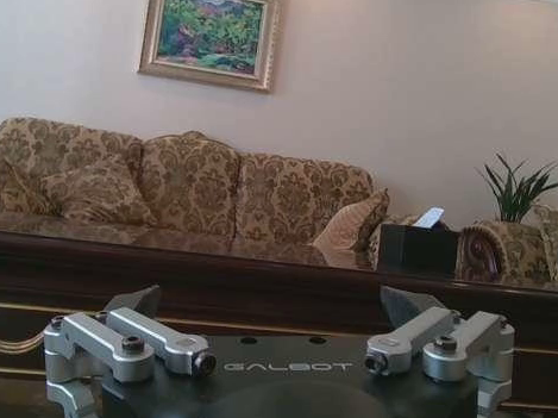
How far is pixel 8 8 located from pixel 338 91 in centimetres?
199.7

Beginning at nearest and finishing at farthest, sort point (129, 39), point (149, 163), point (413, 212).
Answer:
point (149, 163) → point (129, 39) → point (413, 212)

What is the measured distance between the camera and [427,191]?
301.4cm

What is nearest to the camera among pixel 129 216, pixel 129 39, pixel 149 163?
pixel 129 216

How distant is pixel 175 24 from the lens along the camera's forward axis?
2692 millimetres

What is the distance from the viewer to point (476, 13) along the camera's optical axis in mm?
3108

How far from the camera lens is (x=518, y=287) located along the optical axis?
77.0 cm

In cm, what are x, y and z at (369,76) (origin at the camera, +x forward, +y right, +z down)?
(294.9, 56.9, -83.8)

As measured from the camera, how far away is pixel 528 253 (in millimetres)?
1707

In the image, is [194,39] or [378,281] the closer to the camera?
[378,281]

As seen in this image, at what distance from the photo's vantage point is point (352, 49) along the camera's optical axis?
292.9 cm

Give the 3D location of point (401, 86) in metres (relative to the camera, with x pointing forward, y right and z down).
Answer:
(2.991, 0.780, -0.785)

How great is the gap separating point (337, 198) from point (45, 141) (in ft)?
5.05

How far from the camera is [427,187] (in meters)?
3.02

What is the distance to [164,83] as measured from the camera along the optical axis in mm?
2694

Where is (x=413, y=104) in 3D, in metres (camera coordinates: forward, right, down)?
(3.006, 0.857, -0.673)

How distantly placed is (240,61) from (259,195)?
2.925ft

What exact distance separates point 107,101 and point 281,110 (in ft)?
3.38

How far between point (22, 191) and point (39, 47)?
113.7 cm

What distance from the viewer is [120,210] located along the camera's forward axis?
2.10m

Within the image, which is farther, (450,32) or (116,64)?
(450,32)

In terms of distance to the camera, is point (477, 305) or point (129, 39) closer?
point (477, 305)

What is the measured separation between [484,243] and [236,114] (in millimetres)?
1580
